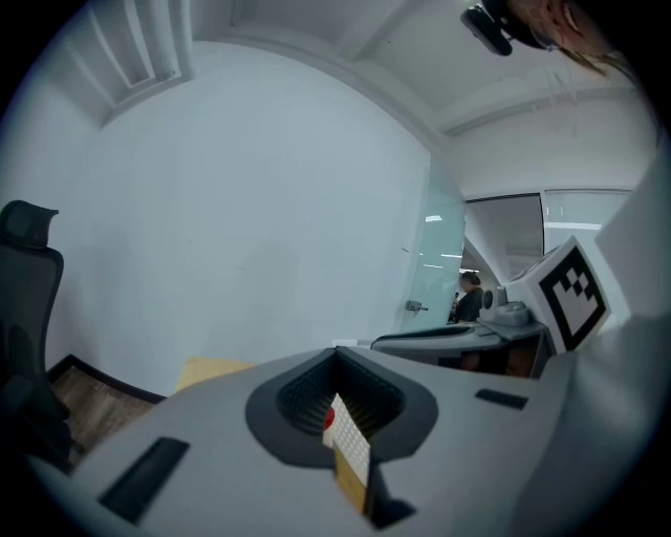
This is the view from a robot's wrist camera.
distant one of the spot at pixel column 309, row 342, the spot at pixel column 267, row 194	The spot at pixel column 309, row 342
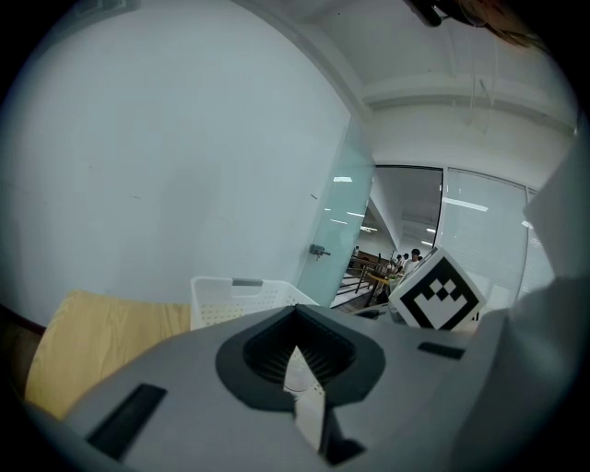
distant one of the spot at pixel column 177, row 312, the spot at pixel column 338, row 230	The spot at pixel column 338, row 230
